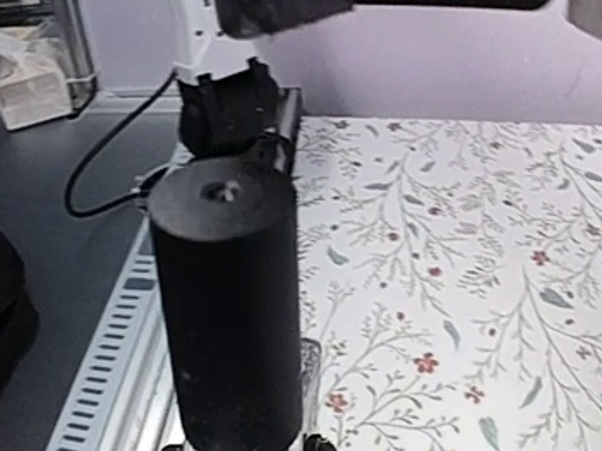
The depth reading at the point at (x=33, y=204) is 60 cm.
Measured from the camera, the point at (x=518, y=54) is 69 cm away.
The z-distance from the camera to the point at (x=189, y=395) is 6 cm.
